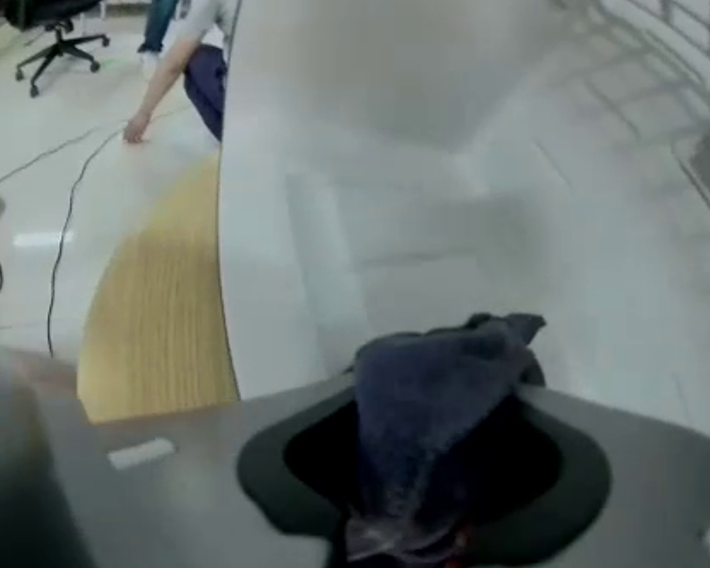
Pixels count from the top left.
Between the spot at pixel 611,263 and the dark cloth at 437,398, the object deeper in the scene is the spot at pixel 611,263.
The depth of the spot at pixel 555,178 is 13 centimetres.
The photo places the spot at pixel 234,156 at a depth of 15 centimetres.
